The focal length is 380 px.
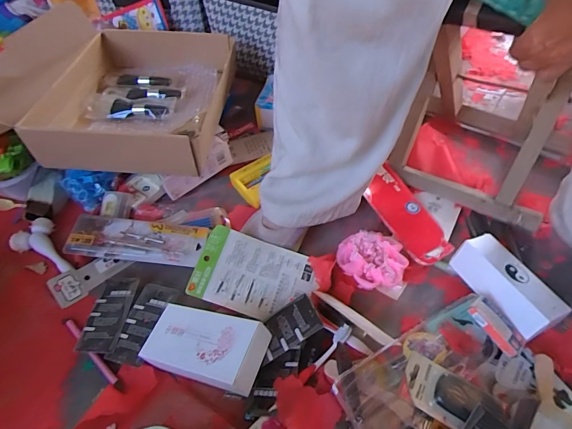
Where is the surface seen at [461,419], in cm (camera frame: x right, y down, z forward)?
(17.3, 20.2, 37.2)

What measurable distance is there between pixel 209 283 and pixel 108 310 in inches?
5.96

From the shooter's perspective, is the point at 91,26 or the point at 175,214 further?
the point at 91,26

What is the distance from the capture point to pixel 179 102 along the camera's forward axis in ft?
2.343

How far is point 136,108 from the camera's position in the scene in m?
0.697

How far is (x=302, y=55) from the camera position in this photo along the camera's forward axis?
0.369 meters

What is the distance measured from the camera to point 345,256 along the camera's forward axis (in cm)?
54.4

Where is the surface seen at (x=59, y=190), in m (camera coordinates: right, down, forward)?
(-0.395, -0.043, 0.655)

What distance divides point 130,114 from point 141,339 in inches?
16.27

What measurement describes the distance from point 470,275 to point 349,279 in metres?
0.158

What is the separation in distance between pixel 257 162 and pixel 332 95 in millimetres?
291

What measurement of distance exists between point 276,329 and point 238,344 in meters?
0.056

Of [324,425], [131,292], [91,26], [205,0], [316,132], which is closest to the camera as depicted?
[324,425]

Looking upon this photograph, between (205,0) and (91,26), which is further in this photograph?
(91,26)

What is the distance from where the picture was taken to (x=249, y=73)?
883 millimetres

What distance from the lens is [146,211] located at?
2.084 ft

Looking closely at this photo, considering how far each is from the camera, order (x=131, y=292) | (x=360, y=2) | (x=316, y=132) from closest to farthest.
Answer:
(x=360, y=2) < (x=316, y=132) < (x=131, y=292)

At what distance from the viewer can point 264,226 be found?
55.8cm

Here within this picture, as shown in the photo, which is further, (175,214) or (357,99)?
(175,214)

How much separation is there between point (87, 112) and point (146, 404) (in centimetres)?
52.0

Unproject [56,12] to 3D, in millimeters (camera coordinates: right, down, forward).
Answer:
(-538, -473, 882)

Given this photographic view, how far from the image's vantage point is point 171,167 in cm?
59.0

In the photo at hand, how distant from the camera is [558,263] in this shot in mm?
530
